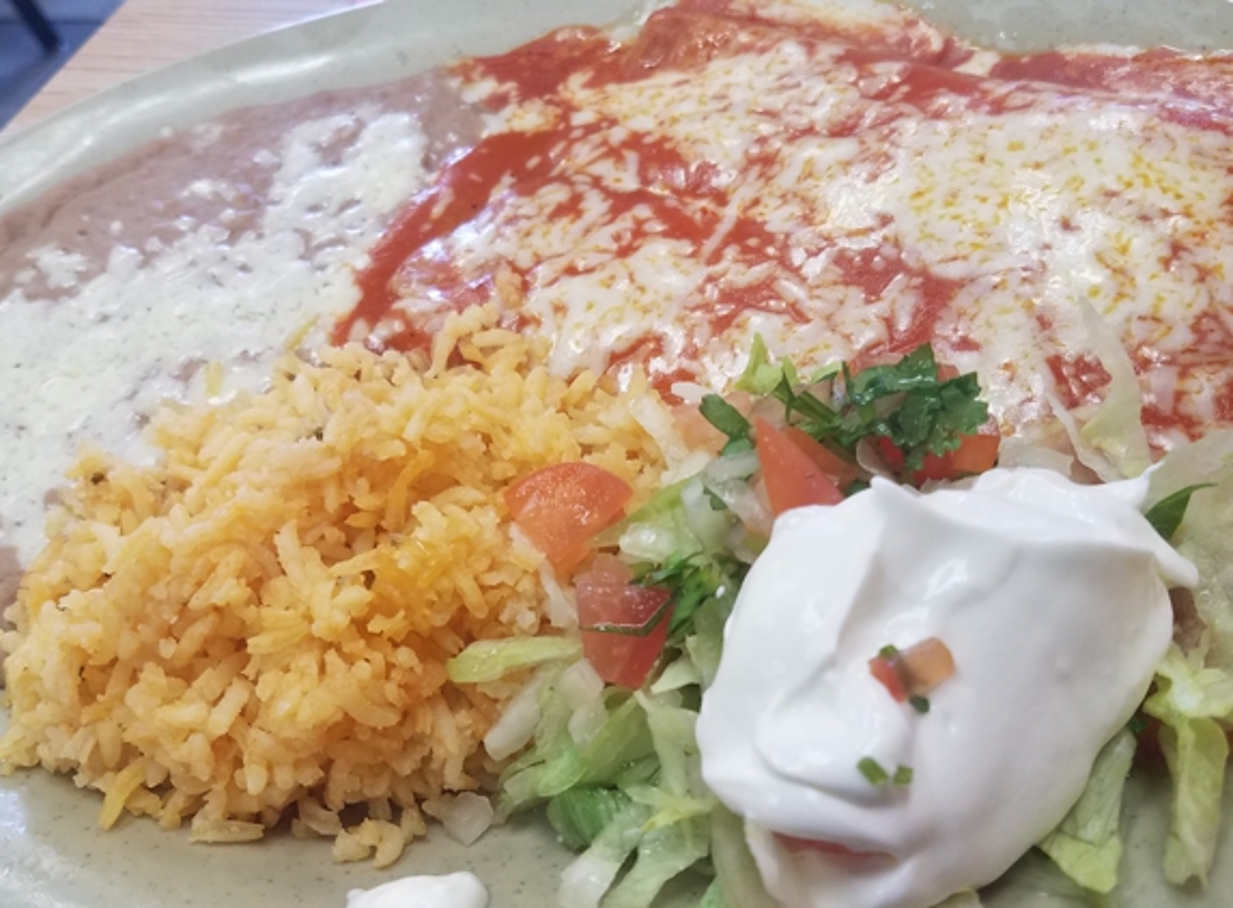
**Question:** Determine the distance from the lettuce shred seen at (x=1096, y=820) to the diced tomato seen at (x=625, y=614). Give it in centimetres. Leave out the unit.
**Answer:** 6.9

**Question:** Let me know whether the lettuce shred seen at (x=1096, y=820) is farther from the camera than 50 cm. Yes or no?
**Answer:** No.

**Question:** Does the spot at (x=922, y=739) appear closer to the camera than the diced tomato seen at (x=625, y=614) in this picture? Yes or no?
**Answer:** Yes.

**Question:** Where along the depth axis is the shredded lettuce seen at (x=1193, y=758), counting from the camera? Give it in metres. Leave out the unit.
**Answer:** 0.218

